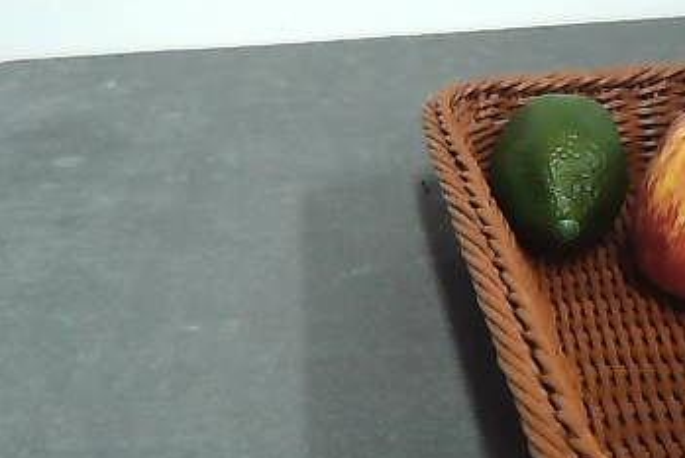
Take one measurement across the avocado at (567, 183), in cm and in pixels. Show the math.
Physical span ~ 6.8 cm
Opposite edges: (526, 105), (598, 240)
Apparent span = sqrt((598 - 526)**2 + (240 - 105)**2) = 153 px
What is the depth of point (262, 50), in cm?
69.8
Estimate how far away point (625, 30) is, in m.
0.679
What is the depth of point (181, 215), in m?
0.462
